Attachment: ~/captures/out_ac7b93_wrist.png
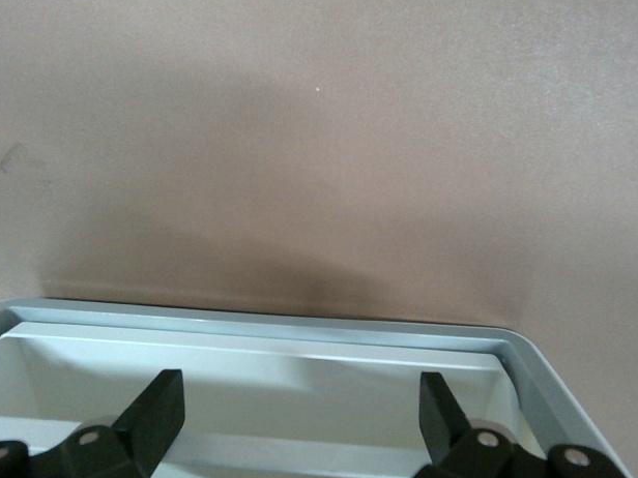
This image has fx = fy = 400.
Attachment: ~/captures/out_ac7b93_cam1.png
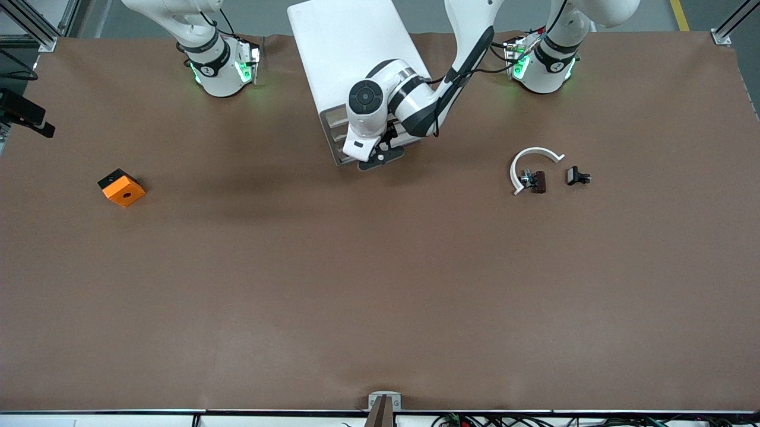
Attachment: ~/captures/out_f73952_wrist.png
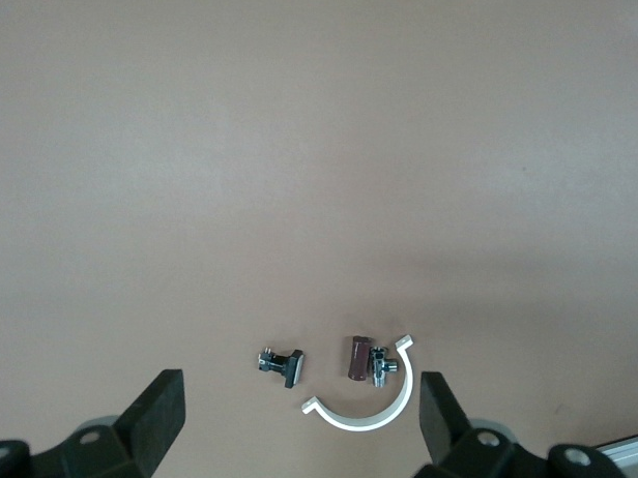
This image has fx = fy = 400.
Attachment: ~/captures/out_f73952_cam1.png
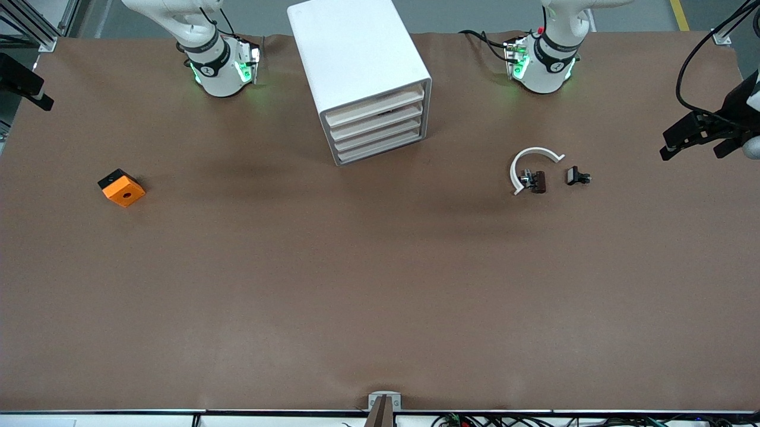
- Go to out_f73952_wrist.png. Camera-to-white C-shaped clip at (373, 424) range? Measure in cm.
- roughly 60.4 centimeters
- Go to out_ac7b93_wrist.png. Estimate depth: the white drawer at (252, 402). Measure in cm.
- roughly 20.2 centimeters
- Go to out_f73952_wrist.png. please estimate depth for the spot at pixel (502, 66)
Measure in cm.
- roughly 58.0 centimeters
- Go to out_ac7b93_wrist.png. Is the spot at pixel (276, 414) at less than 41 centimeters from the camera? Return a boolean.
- true
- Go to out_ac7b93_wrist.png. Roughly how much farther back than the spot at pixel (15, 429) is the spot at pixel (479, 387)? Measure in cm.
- roughly 3.7 centimeters
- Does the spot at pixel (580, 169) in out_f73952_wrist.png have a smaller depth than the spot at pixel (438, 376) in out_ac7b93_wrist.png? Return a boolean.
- false
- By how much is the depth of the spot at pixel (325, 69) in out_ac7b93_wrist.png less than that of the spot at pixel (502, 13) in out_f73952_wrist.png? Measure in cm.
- 40.2 centimeters
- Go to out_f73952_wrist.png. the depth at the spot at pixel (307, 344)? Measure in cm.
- roughly 61.9 centimeters
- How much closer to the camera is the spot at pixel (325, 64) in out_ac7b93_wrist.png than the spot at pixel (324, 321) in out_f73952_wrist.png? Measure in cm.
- 44.5 centimeters
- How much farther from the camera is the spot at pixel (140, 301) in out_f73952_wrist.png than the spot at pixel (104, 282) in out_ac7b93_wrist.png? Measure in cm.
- 39.5 centimeters
